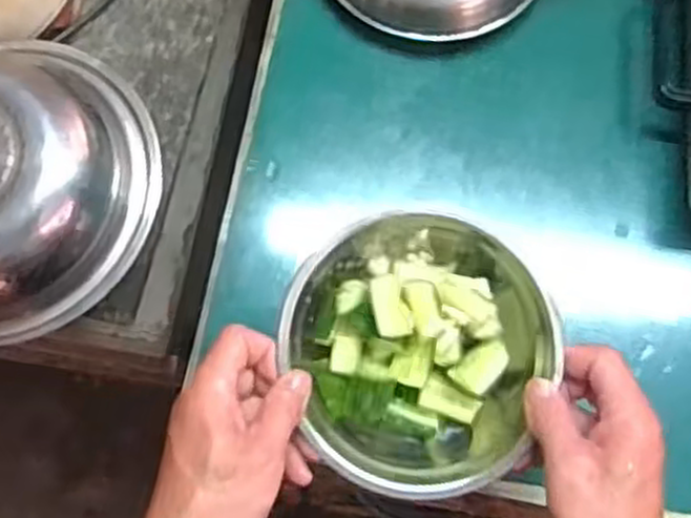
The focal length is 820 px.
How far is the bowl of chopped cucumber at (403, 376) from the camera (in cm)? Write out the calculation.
Edges: (420, 213), (422, 505)
Real size ≈ 18.0 cm
Apparent size = √((422 − 420)² + (505 − 213)²) = 292 px
Depth = focal length × real size ÷ apparent size = 820 × 18.0 ÷ 292 = 50.5 cm
